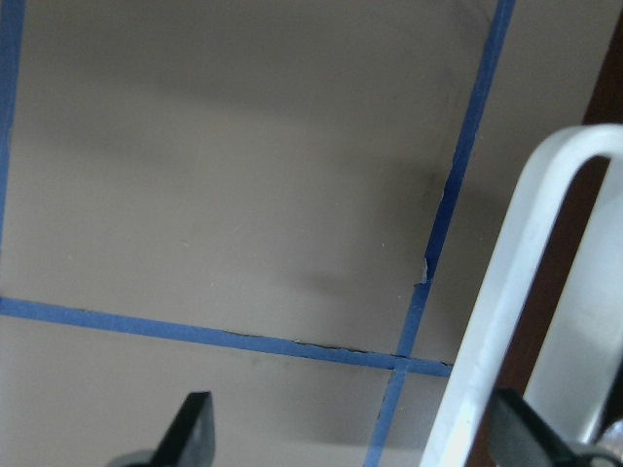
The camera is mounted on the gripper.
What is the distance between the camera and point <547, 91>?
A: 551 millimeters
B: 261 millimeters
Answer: B
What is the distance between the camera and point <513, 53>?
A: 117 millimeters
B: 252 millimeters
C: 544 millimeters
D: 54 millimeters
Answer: B
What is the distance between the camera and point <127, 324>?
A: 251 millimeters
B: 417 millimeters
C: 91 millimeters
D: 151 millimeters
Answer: A
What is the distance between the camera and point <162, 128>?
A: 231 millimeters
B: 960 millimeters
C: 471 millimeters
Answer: A
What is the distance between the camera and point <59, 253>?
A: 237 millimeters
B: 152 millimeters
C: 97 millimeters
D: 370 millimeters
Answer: A
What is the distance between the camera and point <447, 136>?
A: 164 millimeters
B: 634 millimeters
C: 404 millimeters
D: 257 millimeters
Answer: D
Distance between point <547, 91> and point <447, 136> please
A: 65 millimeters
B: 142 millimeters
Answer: A
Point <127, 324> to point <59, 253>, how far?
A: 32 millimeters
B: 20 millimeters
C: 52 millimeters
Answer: C
